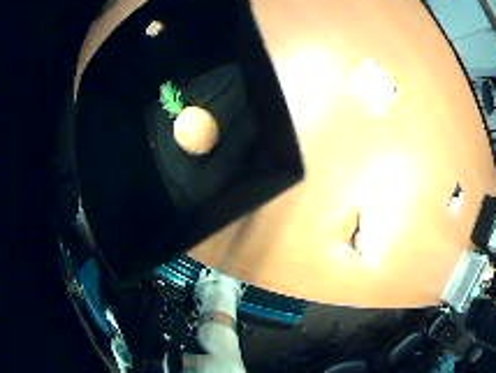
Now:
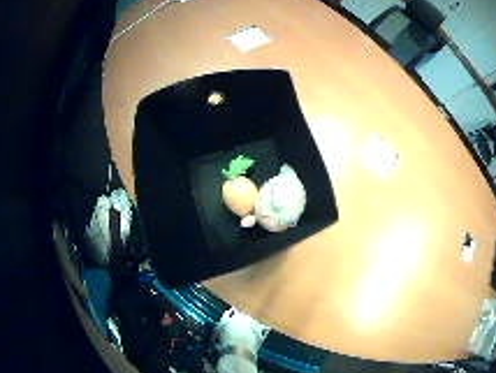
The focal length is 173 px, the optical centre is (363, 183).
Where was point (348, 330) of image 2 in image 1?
[328, 277]
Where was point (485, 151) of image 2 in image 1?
[488, 101]
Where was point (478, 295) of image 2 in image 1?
[458, 246]
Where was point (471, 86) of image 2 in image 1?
[486, 30]
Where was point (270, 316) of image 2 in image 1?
[246, 271]
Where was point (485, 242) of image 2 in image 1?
[473, 194]
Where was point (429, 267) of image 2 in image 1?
[415, 215]
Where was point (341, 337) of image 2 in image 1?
[320, 285]
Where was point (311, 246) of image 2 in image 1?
[286, 193]
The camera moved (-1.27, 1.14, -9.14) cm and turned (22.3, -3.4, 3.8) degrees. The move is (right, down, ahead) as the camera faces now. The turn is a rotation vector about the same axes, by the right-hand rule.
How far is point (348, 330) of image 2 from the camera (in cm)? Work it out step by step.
Match in image 1: (328, 277)
Lens distortion: too large to triangulate
Estimated depth: about 46.8 cm
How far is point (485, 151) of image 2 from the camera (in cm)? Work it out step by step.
Match in image 1: (488, 101)
Lens distortion: too large to triangulate
Estimated depth: about 231.4 cm
